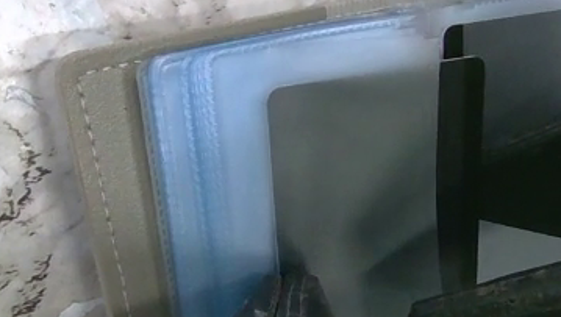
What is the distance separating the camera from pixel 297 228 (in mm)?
148

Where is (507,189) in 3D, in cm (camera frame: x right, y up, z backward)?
(5.6, -0.8, -16.4)

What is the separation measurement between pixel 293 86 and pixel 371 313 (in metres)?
0.06

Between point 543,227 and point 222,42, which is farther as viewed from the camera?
point 543,227

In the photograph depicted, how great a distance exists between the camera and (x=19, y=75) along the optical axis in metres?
0.12

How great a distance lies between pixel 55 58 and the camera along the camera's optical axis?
0.12m

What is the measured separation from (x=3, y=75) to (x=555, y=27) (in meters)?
0.14

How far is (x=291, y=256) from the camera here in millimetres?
149

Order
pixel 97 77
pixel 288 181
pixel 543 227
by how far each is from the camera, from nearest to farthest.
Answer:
1. pixel 97 77
2. pixel 288 181
3. pixel 543 227

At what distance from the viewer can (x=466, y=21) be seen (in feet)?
0.53

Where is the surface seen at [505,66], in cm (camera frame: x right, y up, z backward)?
(5.6, 2.3, -16.9)

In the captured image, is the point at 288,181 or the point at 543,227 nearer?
the point at 288,181

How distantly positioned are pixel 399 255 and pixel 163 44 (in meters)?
0.07

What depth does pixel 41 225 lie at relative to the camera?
12.9cm

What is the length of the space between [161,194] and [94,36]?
3.2cm

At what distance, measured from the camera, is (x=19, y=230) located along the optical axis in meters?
0.13

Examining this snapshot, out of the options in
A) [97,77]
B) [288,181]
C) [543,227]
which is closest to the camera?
[97,77]

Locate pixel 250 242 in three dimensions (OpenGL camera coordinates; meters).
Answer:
(-0.006, -0.018, -0.143)

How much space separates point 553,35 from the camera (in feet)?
0.58

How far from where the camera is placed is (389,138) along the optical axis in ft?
0.51

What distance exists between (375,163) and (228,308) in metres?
0.05

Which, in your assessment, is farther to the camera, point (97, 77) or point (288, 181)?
point (288, 181)

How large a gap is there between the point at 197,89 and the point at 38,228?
0.130 ft
